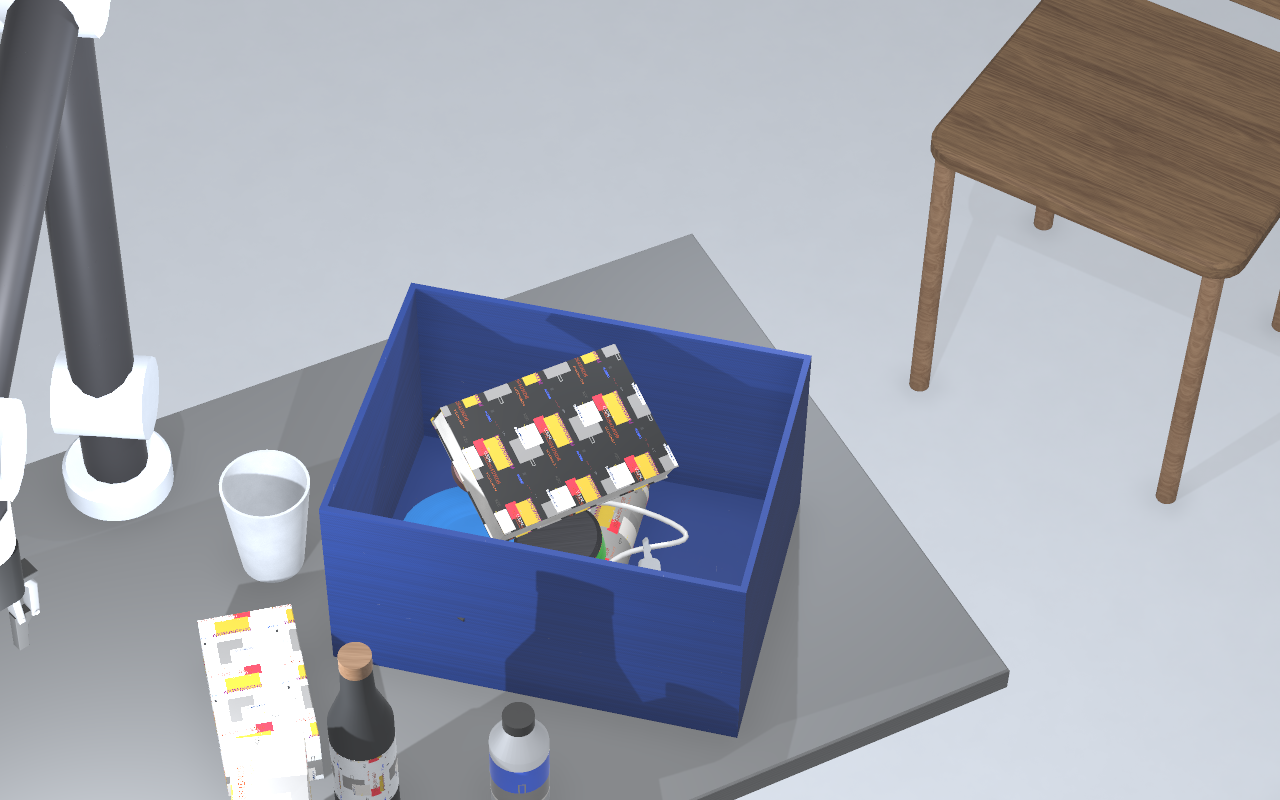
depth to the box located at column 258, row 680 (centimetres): 286
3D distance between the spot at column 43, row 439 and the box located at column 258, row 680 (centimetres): 142
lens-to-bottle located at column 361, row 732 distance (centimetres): 272
